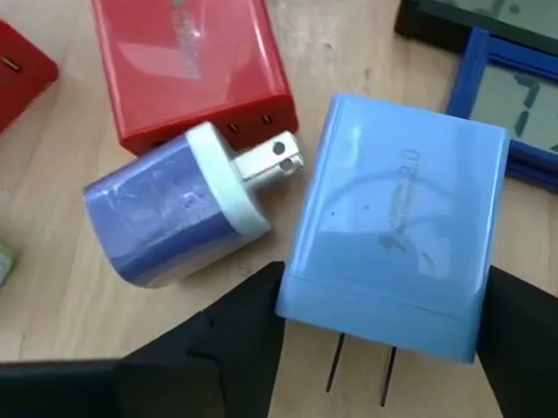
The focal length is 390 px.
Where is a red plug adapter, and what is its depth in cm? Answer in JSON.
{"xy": [192, 61], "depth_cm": 10.5}
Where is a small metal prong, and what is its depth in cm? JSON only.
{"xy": [334, 369], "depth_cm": 11.1}
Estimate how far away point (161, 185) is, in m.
0.095
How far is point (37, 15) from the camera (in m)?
0.135
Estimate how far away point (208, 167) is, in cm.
9.5
